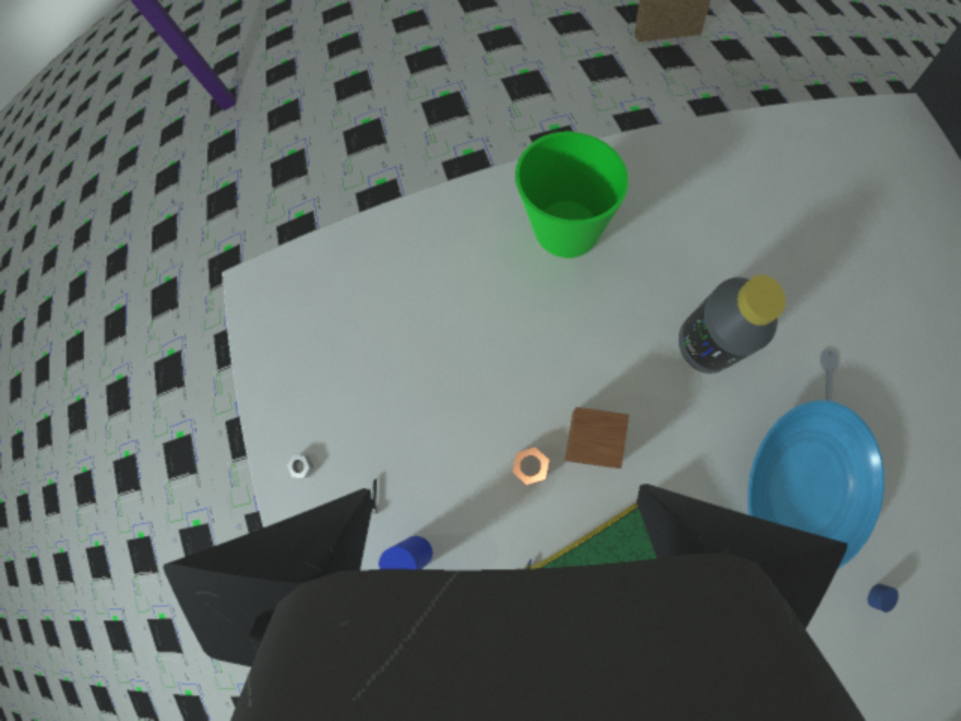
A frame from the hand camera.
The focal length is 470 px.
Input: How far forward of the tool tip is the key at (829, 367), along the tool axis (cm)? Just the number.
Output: 22.0
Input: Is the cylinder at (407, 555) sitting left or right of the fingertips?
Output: left
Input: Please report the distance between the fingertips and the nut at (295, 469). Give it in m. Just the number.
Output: 0.322
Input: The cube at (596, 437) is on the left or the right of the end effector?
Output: right
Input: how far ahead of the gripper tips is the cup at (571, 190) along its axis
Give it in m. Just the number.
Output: 0.317
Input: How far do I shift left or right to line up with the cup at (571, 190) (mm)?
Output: 81 to the right
